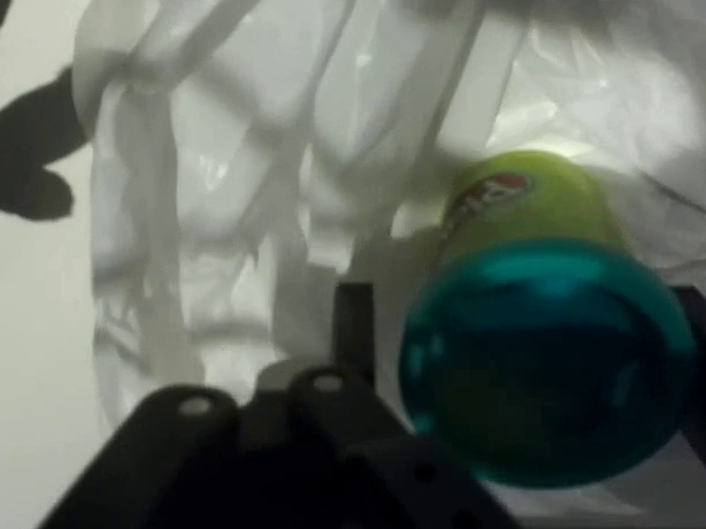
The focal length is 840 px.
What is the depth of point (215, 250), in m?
0.163
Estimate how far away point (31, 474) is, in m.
0.255
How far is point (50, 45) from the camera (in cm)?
18.6
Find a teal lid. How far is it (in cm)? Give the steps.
Pixel: (544, 374)
Opposite edges: (399, 363), (695, 363)
Size in pixels = 695 - 399 = 296 px
True size ≈ 4.8 cm
Depth = focal length · true size / size in pixels = 840 · 4.8 / 296 = 13.6 cm
